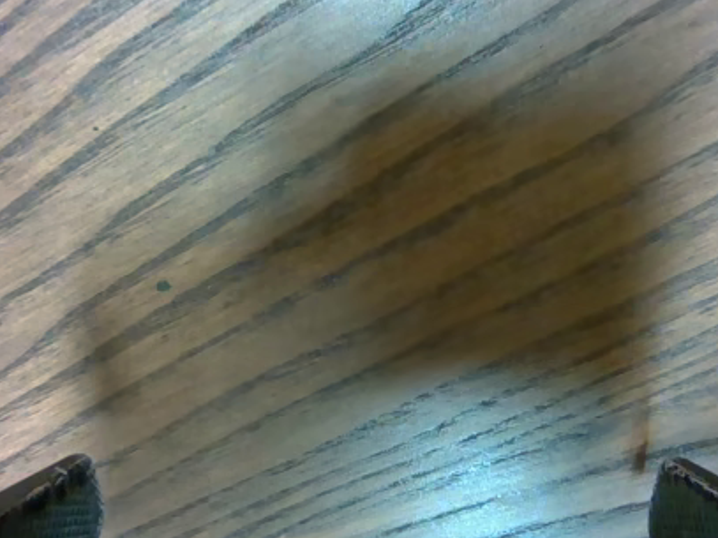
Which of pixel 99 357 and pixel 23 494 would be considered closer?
pixel 23 494

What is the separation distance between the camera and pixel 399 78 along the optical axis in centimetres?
8.7

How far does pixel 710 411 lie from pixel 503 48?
70mm

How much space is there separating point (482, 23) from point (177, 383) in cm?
8.0

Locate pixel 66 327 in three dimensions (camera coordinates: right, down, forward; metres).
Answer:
(-0.053, 0.011, 0.105)

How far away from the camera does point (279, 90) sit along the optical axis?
90 mm

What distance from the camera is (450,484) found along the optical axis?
10.5cm

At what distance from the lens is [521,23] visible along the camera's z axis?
0.083m

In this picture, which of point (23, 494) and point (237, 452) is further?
point (237, 452)

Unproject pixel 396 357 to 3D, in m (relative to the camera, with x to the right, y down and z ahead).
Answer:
(0.007, 0.015, 0.099)

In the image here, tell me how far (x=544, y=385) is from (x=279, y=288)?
48 millimetres

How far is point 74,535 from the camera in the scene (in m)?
0.088

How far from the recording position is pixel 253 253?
0.319 ft

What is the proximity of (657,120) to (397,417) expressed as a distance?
0.210 ft

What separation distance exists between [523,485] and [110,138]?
9.4 centimetres

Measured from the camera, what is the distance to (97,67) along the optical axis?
0.092 meters

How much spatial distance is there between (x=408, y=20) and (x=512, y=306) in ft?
0.156

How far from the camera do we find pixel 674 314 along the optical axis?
0.092m

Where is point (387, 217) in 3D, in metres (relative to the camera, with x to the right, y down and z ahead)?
(0.005, -0.008, 0.093)

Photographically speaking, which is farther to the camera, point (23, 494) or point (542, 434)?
point (542, 434)

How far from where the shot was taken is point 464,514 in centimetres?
10.6
